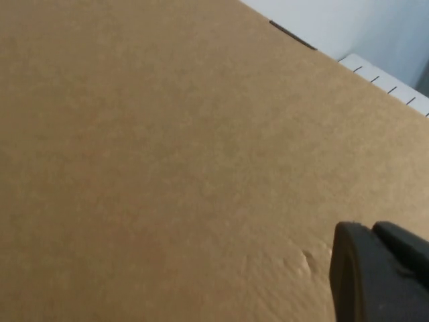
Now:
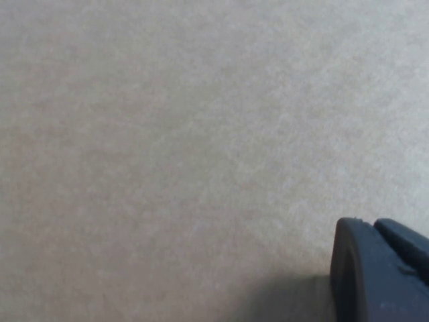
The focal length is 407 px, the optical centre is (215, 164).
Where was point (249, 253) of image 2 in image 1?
[212, 227]
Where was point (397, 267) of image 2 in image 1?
on the gripper
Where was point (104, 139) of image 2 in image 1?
[132, 158]
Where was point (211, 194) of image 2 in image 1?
[194, 193]
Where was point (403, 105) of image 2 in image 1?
[320, 150]
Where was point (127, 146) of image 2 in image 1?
[146, 163]
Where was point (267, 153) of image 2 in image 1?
[230, 173]
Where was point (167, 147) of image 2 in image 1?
[170, 165]
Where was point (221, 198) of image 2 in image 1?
[199, 196]
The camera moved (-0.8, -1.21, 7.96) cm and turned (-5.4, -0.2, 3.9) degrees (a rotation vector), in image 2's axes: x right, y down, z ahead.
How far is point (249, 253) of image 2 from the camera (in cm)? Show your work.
In image 1: (212, 227)
Lens distortion: small
Without the rotation = (212, 227) rotated by (5.4, 0.2, -3.9) degrees = (216, 188)
Disparity in y = 188 − 253 = -65 px
Pixels from centre = 188 − 164 = 24 px
Depth = (focal length × move down − pixels from centre × move ahead) / disparity = (407 × (-1.21) − 24 × 7.96) / (-65) = (-492.47 − 191.04) / (-65) = -683.51 / (-65) = 10.5 cm
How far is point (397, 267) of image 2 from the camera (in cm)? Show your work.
In image 1: it moves with the camera, so can't triangulate
Estimated depth ≈ 8.5 cm
